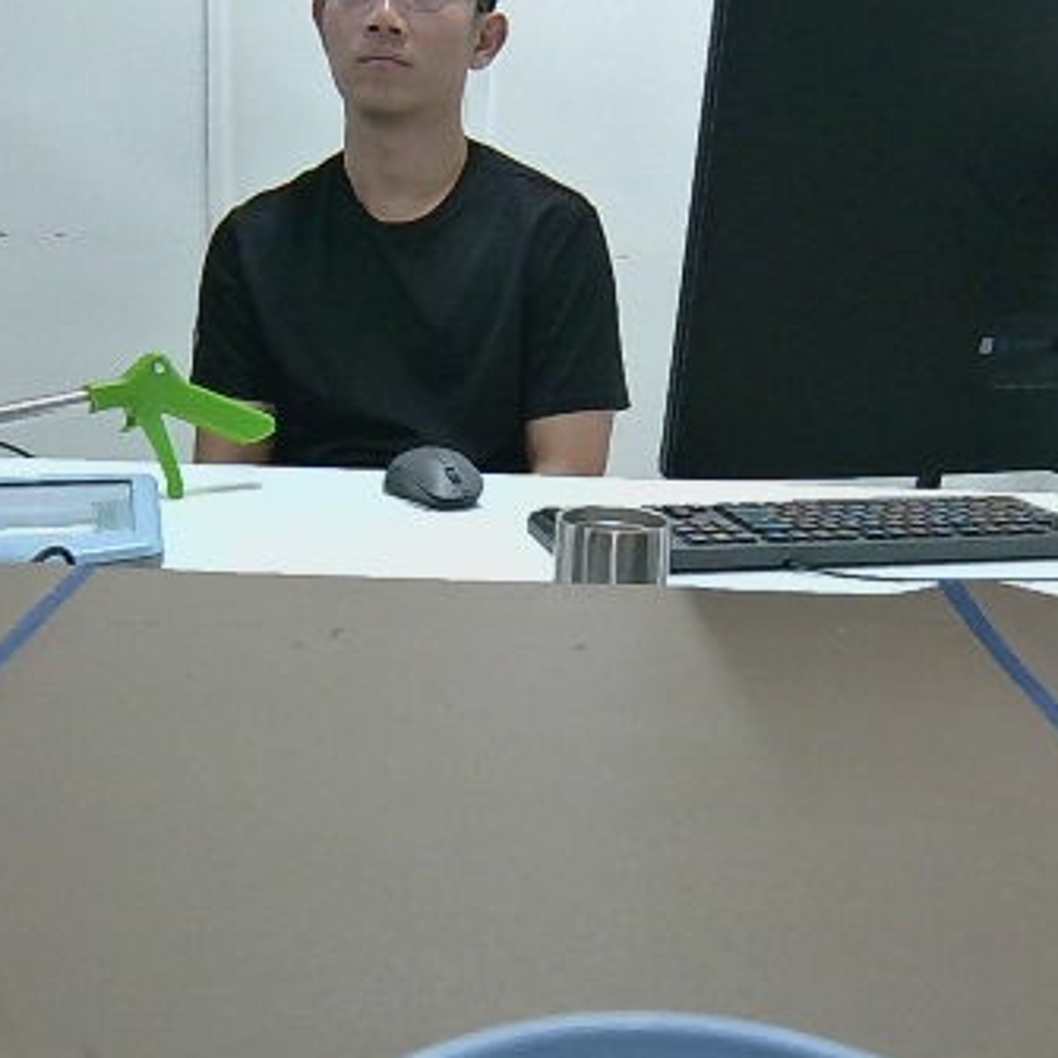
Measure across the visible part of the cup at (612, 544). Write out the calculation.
Real size ≈ 5.5 cm
Endpoints: (554, 544), (667, 544)
Size in the image = 667 - 554 = 113 px
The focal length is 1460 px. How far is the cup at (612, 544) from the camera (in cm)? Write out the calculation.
Distance = focal length × real size / size in the image = 1460 × 5.5 / 113 = 71.1 cm
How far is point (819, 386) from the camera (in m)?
0.747
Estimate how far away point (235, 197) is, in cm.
247.4
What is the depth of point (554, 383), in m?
1.515
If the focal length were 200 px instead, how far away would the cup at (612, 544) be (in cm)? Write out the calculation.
Distance = focal length × real size / size in the image = 200 × 5.5 / 113 = 9.7 cm
